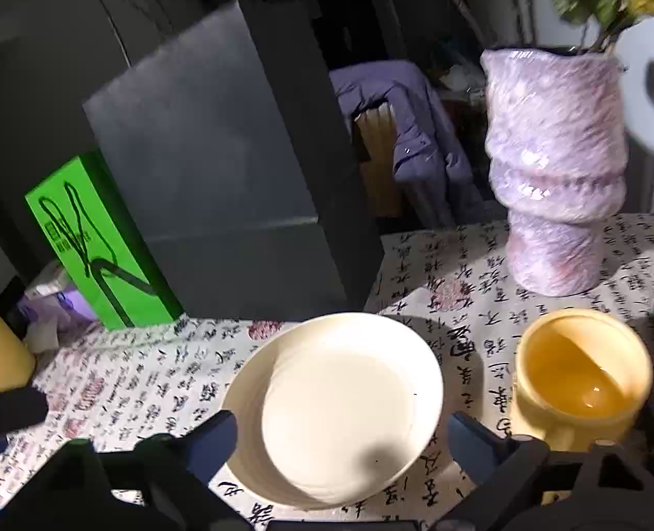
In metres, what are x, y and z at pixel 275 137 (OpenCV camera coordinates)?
(-0.043, -0.108, 0.309)

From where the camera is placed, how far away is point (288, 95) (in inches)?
11.73

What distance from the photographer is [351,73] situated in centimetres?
99.0

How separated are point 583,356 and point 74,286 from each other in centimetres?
73.8

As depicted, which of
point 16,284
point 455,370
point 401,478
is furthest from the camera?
point 16,284

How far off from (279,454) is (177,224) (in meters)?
0.275

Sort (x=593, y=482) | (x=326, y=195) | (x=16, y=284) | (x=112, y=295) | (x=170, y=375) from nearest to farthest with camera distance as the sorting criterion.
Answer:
(x=593, y=482)
(x=326, y=195)
(x=170, y=375)
(x=112, y=295)
(x=16, y=284)

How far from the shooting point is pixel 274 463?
30.1 centimetres

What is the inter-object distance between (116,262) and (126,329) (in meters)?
0.142

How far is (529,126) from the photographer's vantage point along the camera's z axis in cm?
27.1

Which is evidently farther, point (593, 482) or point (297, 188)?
point (297, 188)

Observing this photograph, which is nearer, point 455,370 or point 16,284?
point 455,370

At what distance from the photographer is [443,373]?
0.325 m

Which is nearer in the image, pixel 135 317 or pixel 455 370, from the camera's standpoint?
pixel 455 370

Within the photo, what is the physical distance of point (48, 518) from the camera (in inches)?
1.72

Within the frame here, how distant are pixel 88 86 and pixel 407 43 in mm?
2416

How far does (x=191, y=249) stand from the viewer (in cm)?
43.5

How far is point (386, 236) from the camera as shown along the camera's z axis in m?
0.542

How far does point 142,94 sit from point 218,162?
119 millimetres

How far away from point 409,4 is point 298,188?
2810mm

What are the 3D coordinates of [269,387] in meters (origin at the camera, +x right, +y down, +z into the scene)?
(-0.060, 0.123, 0.374)

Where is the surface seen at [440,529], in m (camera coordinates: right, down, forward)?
(0.019, 0.043, 0.050)

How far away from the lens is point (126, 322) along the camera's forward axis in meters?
0.565
